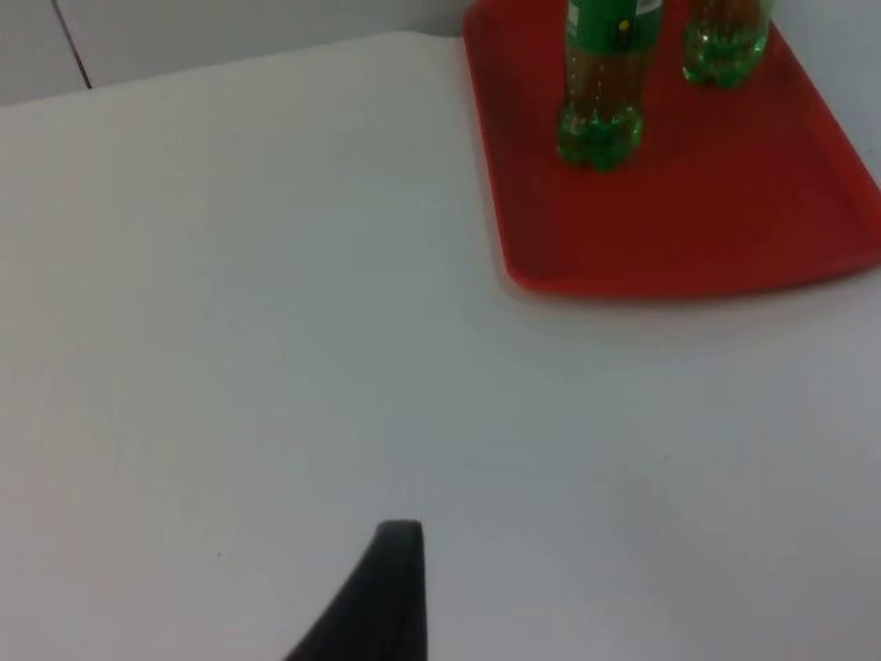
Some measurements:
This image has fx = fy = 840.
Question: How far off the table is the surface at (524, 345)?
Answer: It's 0.000 meters up.

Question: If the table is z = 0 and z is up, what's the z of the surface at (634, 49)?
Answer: It's 0.099 meters up.

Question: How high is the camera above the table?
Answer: The camera is at 0.395 meters.

